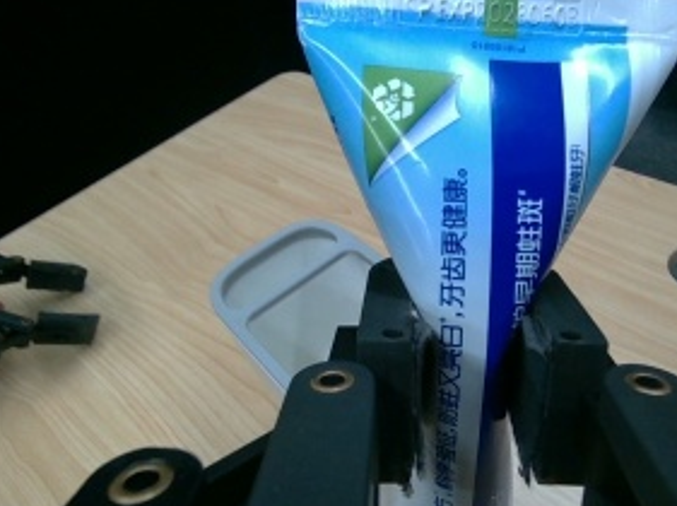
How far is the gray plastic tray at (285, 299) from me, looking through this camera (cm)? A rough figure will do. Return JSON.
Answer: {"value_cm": 26}
